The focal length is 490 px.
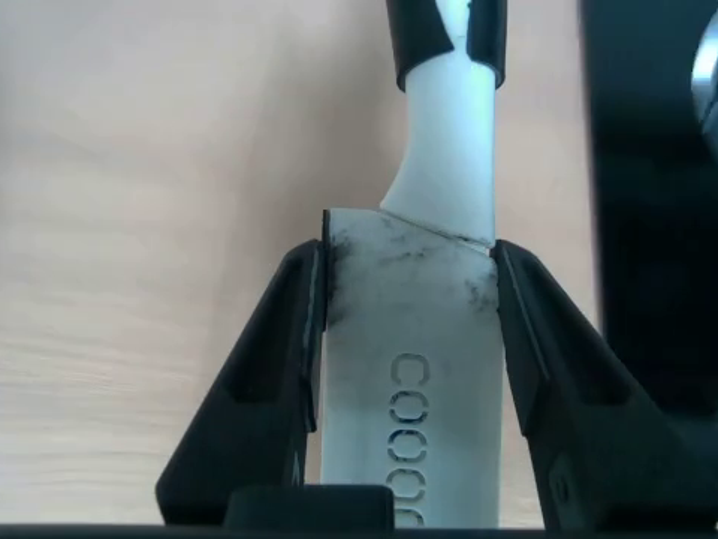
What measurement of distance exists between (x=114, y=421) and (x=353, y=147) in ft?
0.652

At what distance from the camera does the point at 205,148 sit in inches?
11.85

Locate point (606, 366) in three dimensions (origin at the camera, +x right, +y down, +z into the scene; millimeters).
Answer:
(46, 18, 88)

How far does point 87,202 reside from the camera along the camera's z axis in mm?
285

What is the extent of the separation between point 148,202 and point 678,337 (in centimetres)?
30.6

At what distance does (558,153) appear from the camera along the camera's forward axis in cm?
30.1

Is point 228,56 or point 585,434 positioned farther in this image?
point 228,56

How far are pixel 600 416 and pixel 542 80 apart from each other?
11.89 inches

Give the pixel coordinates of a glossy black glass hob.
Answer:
(706,345)

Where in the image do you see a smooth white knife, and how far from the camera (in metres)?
(412, 306), 0.122 metres

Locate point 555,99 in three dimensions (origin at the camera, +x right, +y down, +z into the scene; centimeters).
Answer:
(13.0, -11.3, 31.7)

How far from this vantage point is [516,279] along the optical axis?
0.111m

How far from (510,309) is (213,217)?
211 millimetres

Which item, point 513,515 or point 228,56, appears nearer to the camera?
point 513,515

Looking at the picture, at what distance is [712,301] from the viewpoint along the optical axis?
26.4 cm

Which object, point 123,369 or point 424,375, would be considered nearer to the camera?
point 424,375

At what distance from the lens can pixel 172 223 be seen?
0.280 metres

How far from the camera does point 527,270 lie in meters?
0.115

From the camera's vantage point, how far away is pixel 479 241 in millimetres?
127
